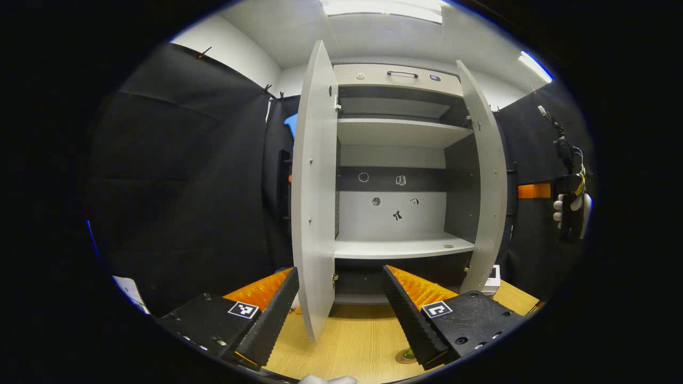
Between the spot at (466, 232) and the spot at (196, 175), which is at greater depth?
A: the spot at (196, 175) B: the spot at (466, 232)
A
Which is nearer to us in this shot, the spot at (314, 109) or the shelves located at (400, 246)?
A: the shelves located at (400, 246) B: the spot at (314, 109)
B
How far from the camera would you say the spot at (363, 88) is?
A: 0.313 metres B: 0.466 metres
B
